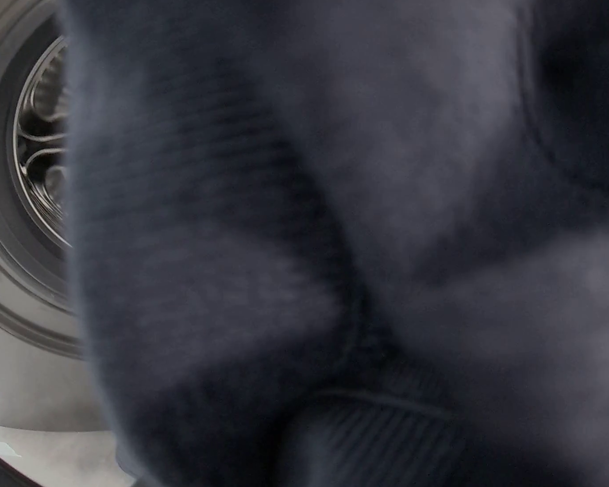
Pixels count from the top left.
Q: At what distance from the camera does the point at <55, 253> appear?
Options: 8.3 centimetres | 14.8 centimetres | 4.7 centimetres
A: 14.8 centimetres
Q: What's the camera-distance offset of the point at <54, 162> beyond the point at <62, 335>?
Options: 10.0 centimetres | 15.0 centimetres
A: 10.0 centimetres
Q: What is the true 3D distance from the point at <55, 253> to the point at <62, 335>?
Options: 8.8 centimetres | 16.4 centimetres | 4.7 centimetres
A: 8.8 centimetres
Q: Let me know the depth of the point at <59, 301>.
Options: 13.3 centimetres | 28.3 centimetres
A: 13.3 centimetres
